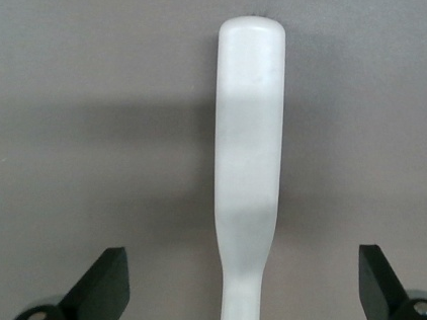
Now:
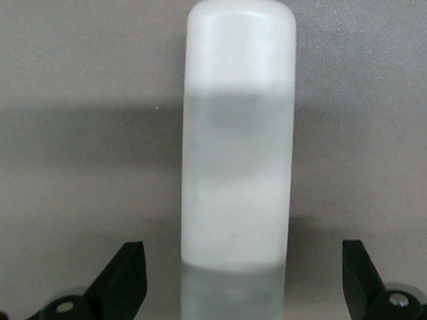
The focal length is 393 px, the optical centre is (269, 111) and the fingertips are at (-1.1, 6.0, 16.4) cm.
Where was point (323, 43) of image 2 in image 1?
[307, 42]
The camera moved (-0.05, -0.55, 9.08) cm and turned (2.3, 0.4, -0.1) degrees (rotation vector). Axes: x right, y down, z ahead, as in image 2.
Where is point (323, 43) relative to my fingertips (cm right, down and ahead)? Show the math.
Match in image 1: (307, 42)
Lens distortion: small
Without the rotation = (307, 42) rotated by (-2.3, -0.4, 0.1) degrees = (304, 58)
Parallax in x = 304 − 323 = -19 px
Pixels from centre = 304 − 269 = 35 px
Depth = (focal length × move right − pixels from centre × move ahead) / parallax = (393 × (-0.05) − 35 × 9.08) / (-19) = (-19.65 − 317.8) / (-19) = -337.45 / (-19) = 17.8 cm
Right of the camera = (x − centre x) × depth / focal length = (323 − 269) × 17.8 / 393 = 2.4 cm
Down from the camera = (y − centre y) × depth / focal length = (43 − 111) × 17.8 / 393 = -3.1 cm
From the fingertips = (right, down, depth) − fingertips = (2.4, -3.1, 17.8) − (-1.1, 6.0, 16.4) = (3.5, -9.1, 1.4) cm
Between the fingers? no
